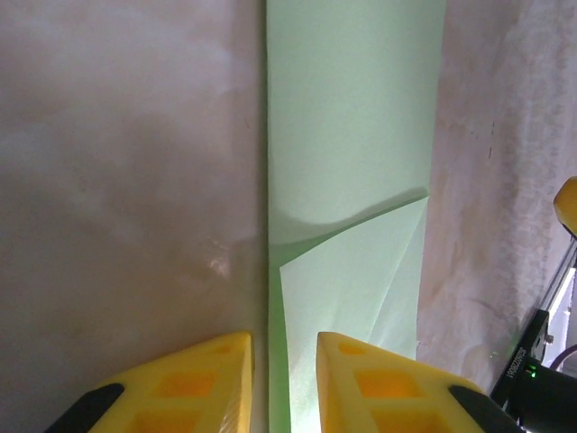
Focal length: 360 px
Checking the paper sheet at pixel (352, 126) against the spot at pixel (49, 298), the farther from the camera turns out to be the paper sheet at pixel (352, 126).
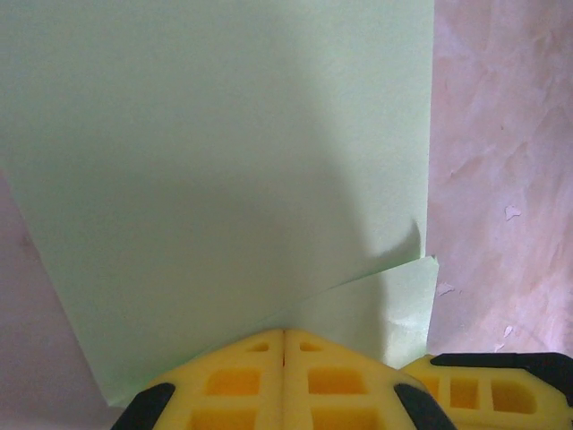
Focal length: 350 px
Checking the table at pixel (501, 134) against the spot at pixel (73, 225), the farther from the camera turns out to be the table at pixel (501, 134).
